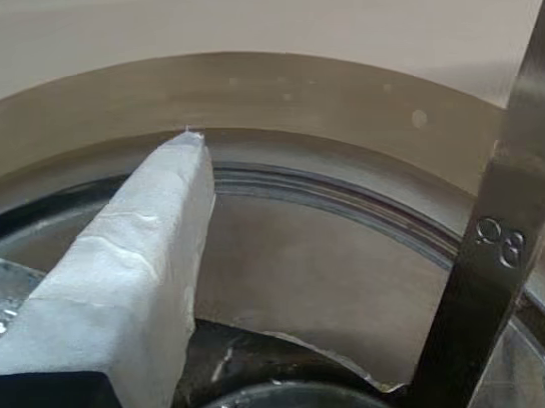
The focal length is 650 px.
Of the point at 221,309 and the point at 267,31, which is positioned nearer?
the point at 221,309

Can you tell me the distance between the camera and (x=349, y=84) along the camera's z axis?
194 mm

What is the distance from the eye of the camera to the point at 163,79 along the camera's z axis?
0.205m

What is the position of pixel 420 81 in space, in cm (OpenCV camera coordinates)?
(4.4, -3.7, 19.0)

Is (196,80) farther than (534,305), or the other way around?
(196,80)

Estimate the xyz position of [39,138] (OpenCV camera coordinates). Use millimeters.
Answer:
(-68, -20, 202)

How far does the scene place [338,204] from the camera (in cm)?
17.7

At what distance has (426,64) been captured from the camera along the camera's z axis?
0.679ft

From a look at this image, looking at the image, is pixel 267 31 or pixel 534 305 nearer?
pixel 534 305

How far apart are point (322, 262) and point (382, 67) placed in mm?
64

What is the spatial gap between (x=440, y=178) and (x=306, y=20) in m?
0.082

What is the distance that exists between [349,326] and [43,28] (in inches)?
6.18

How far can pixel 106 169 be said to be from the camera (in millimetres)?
191

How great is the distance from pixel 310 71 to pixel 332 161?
3.4 cm

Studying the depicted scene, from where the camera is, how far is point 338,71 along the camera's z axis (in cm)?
19.7

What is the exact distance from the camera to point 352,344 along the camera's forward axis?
161 mm

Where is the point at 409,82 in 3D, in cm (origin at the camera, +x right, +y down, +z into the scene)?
(4.1, -3.6, 19.1)

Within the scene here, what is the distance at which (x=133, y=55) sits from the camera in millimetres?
229

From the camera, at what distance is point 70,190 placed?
191mm

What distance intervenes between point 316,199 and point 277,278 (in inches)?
0.95

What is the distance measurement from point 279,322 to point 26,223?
77 mm
